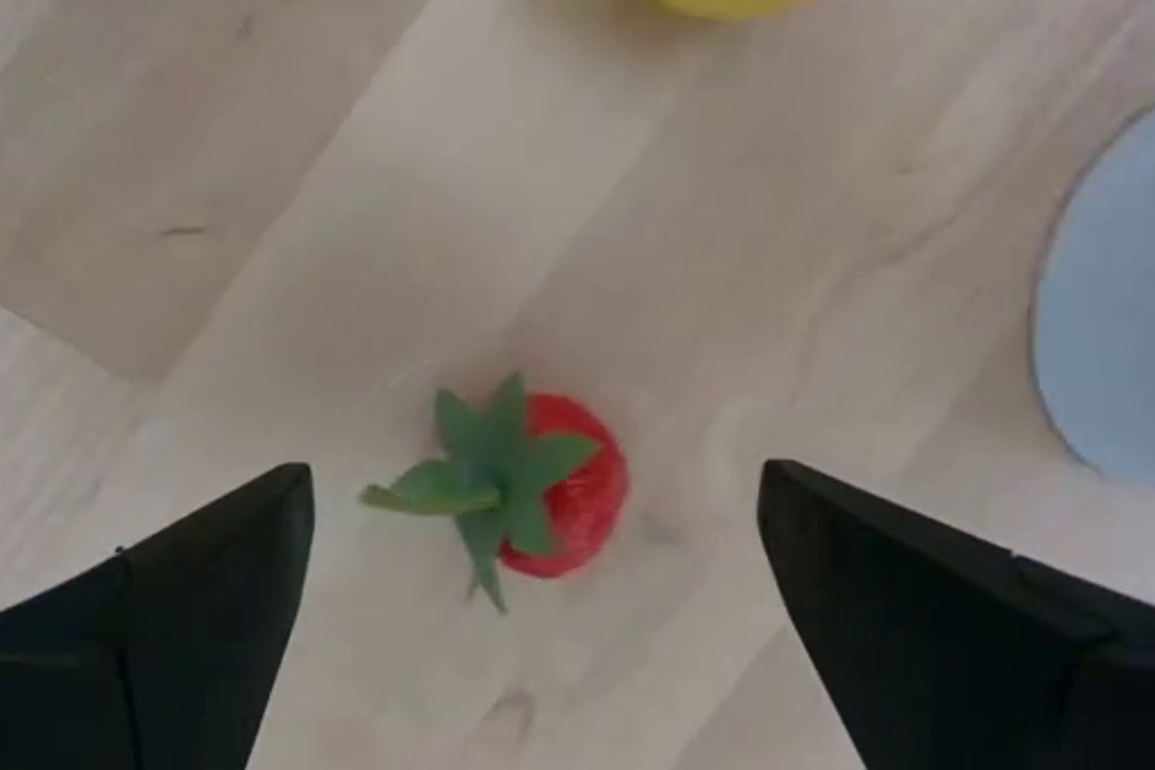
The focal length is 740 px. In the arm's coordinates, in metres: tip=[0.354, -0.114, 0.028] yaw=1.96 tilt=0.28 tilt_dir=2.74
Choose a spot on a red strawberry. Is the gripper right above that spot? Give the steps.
Red strawberry: pixel (551, 494)
Where the gripper would land: (525, 470)
Gap right in the picture ≈ 0.005 m
Gap up in the picture ≈ -0.004 m
Picture right, in the arm's axes = (cos(yaw), sin(yaw)) = (cos(1.96), sin(1.96)) = (-0.379, 0.925)
Picture up, in the arm's axes = (-sin(yaw), cos(yaw)) = (-0.925, -0.379)
Move = gap right * picture right + gap up * picture up = 0.005 * (-0.379, 0.925) + (-0.004) * (-0.925, -0.379) = (0.002, 0.006) m
Target = tip + move = (0.354, -0.114) + (0.002, 0.006) = (0.356, -0.108) m
Length of the move = sqrt(0.002^2 + 0.006^2) = 0.006 m
Lined up (within 0.02 m)? 0.006 < 0.02, so yes
